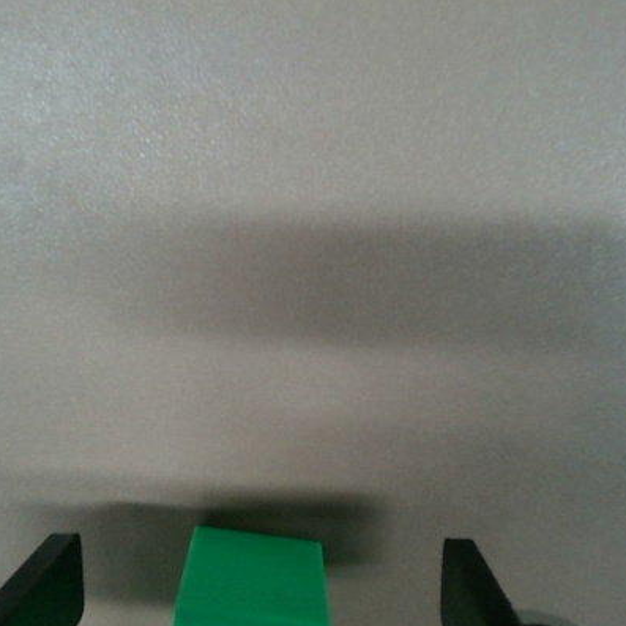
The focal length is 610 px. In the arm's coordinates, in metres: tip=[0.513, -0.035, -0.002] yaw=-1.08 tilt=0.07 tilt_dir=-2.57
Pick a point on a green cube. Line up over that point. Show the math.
Green cube: at (248, 623)
Going straight down, the gripper lands at: (263, 576)
Gap right in the picture ≈ -0.002 m
Gap up in the picture ≈ 0.010 m (as if seen from straight overhead; perspective puts the point's pixel below the landing spot)
Picture right, in the arm's axes = (cos(yaw), sin(yaw)) = (cos(-1.08), sin(-1.08)) = (0.471, -0.882)
Picture up, in the arm's axes = (-sin(yaw), cos(yaw)) = (0.882, 0.471)
Move = gap right × picture right + gap up × picture up = -0.002 × (0.471, -0.882) + 0.010 × (0.882, 0.471) = (0.008, 0.006) m
New position = tip + move = (0.513, -0.035) + (0.008, 0.006) = (0.521, -0.029) m
Length of the move = √(0.008² + 0.006²) = 0.010 m
Lined up already (within 0.02 m)? 0.010 < 0.02, so yes
